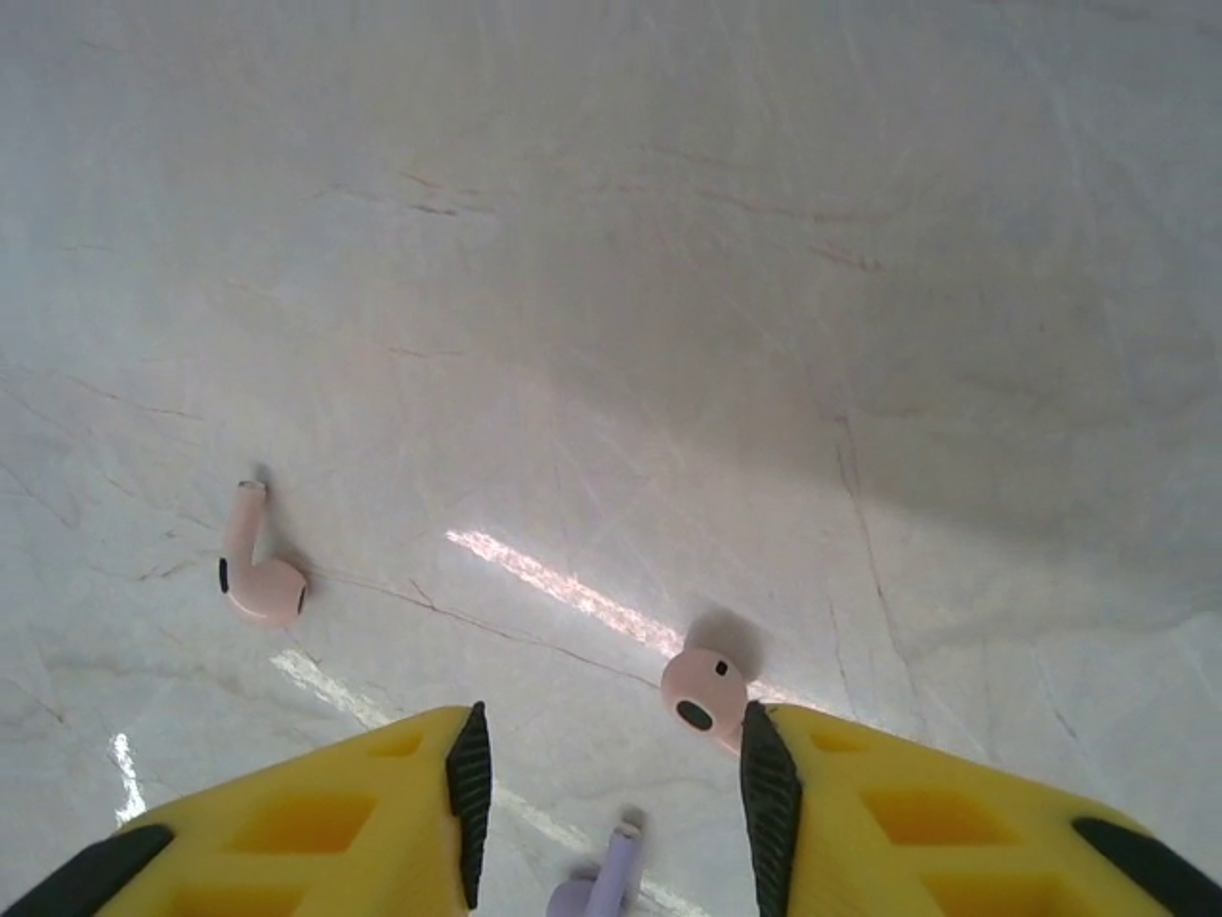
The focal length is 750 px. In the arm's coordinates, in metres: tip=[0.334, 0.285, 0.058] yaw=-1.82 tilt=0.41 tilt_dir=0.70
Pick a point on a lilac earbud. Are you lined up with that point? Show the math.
Lilac earbud: at (596, 885)
Spot straight below the gripper: (699, 600)
Error right in the picture ~ -0.019 m
Error up in the picture ~ -0.062 m
Picture right, in the arm's axes = (cos(yaw), sin(yaw)) = (cos(-1.82), sin(-1.82)) = (-0.247, -0.969)
Picture up, in the arm's axes = (-sin(yaw), cos(yaw)) = (0.969, -0.247)
Move = error right * picture right + error up * picture up = -0.019 * (-0.247, -0.969) + (-0.062) * (0.969, -0.247) = (-0.055, 0.034) m
Goal = tip + move = (0.334, 0.285) + (-0.055, 0.034) = (0.279, 0.319) m
Length of the move = sqrt((-0.055)**2 + 0.034**2) = 0.065 m
Lined up (within 0.02 m)? 0.065 >= 0.02, so no
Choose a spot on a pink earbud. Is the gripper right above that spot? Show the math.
Pink earbud: at (705, 692)
Spot straight below the gripper: (699, 600)
Error right in the picture ~ 0.003 m
Error up in the picture ~ -0.013 m
Picture right, in the arm's axes = (cos(yaw), sin(yaw)) = (cos(-1.82), sin(-1.82)) = (-0.247, -0.969)
Picture up, in the arm's axes = (-sin(yaw), cos(yaw)) = (0.969, -0.247)
Move = error right * picture right + error up * picture up = 0.003 * (-0.247, -0.969) + (-0.013) * (0.969, -0.247) = (-0.013, 0.000) m
Goal = tip + move = (0.334, 0.285) + (-0.013, 0.000) = (0.321, 0.285) m
Length of the move = sqrt((-0.013)**2 + 0.000**2) = 0.013 m
Lined up (within 0.02 m)? 0.013 < 0.02, so yes
